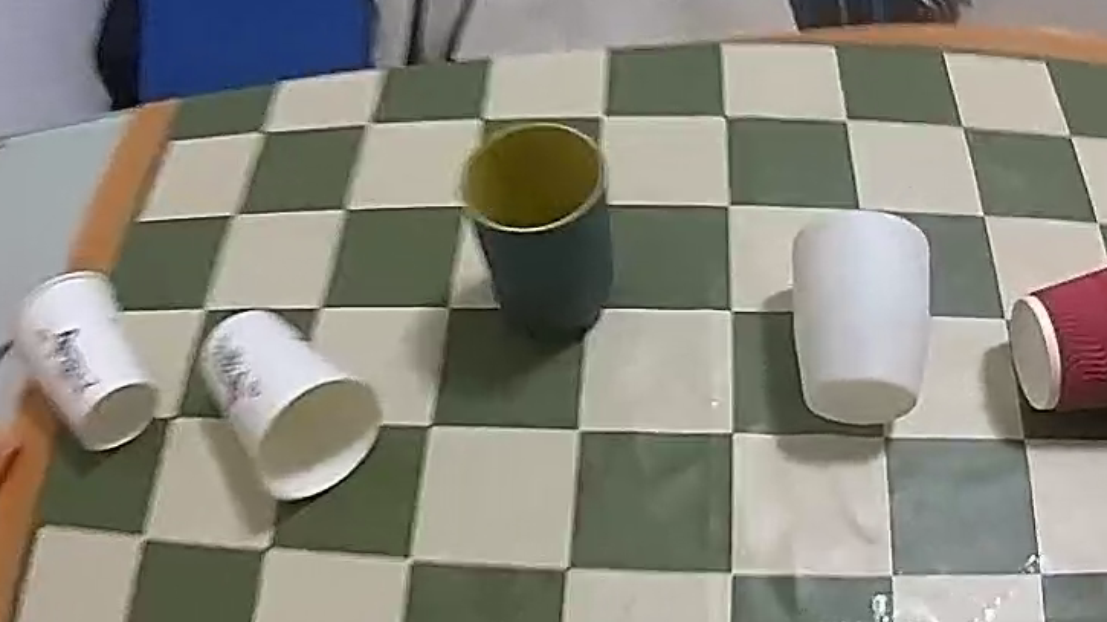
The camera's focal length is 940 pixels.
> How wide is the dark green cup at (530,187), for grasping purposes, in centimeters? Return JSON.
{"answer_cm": 6.4}
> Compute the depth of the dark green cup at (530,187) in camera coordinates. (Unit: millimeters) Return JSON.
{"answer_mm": 479}
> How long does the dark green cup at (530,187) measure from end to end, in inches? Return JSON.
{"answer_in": 4.6}
